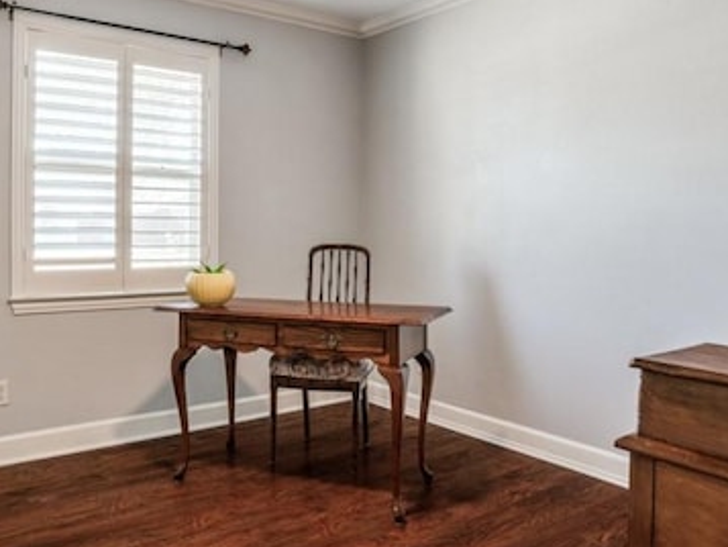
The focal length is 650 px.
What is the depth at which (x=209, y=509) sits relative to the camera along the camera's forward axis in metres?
2.74

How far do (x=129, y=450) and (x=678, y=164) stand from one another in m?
3.00

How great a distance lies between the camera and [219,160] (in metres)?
3.79

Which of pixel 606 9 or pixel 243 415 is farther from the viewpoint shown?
pixel 243 415

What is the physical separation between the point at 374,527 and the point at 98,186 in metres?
2.17

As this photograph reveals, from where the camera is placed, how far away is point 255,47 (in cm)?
390

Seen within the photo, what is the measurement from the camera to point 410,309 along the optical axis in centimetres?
305

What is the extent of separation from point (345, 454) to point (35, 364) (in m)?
1.65

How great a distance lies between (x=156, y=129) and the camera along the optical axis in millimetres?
3514

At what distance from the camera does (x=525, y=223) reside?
11.4ft

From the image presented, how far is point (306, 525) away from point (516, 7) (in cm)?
274

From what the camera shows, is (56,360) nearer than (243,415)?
Yes

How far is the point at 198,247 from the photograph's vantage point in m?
3.76

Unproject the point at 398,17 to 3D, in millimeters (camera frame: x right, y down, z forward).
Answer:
(218, -1645, 4060)

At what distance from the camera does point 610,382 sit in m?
3.17

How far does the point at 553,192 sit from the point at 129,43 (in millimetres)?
2394

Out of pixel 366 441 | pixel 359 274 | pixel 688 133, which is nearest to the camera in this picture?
pixel 688 133

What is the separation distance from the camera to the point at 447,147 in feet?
12.6

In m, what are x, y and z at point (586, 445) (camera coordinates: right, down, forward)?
(1.07, 0.82, 3.27)

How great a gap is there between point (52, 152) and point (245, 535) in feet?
6.84

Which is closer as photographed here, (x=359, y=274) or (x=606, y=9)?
(x=606, y=9)

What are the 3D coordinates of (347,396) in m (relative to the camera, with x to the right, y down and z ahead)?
(-0.12, 0.83, 4.47)

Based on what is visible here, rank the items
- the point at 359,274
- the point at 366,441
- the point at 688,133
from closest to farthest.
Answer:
the point at 688,133 < the point at 366,441 < the point at 359,274
